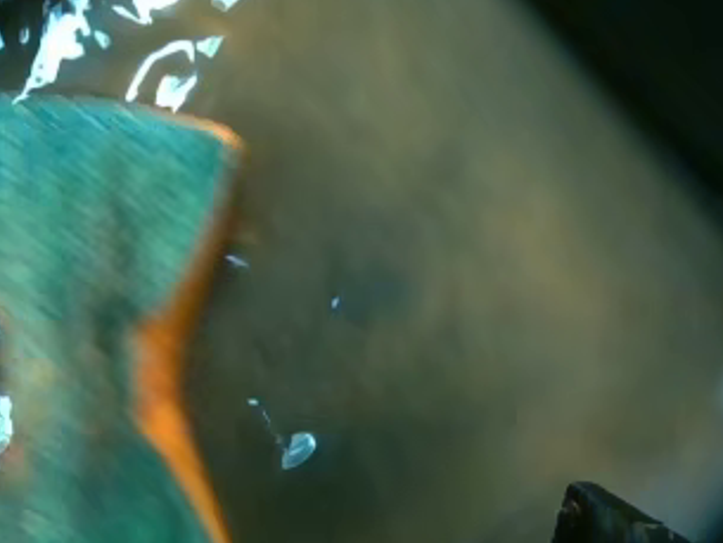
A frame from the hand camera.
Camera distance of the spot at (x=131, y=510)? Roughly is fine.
I'd estimate 12 cm.
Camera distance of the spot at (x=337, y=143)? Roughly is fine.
I'd estimate 16 cm.
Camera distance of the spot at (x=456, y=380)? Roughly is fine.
I'd estimate 16 cm.
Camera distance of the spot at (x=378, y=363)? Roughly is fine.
I'd estimate 16 cm.
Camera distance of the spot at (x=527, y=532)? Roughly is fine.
I'd estimate 16 cm.
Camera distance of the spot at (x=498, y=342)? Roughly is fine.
I'd estimate 16 cm.
